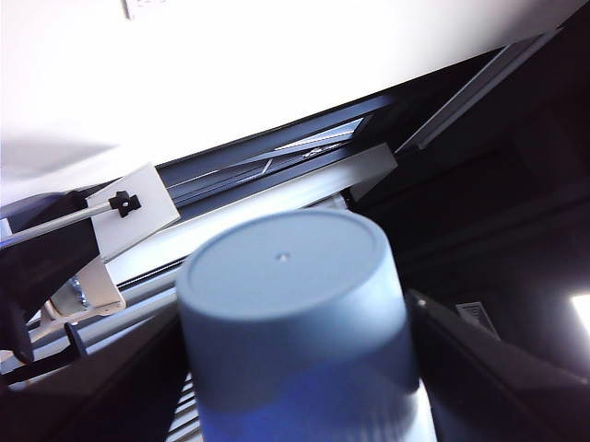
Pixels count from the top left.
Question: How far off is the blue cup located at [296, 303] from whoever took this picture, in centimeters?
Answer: 9.0cm

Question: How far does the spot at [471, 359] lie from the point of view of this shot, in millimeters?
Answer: 92mm

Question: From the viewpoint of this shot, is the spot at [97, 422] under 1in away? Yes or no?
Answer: No

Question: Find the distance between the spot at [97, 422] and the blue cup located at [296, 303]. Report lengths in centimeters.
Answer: 4.4cm

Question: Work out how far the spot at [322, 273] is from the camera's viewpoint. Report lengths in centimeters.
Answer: 9.8cm

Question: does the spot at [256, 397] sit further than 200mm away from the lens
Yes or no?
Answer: No

